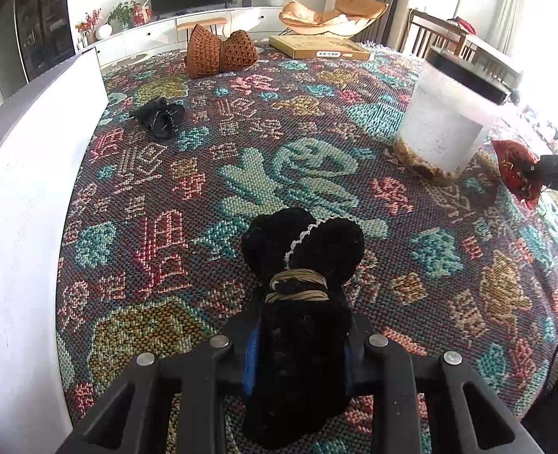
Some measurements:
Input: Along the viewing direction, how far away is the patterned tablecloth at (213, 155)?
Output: 208 mm
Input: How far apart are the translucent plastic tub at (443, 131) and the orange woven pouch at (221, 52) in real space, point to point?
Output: 311 mm
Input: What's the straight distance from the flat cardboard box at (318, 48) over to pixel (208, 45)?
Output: 210 mm
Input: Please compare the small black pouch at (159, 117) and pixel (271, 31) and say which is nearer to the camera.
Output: the small black pouch at (159, 117)
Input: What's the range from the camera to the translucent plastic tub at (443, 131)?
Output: 162 mm
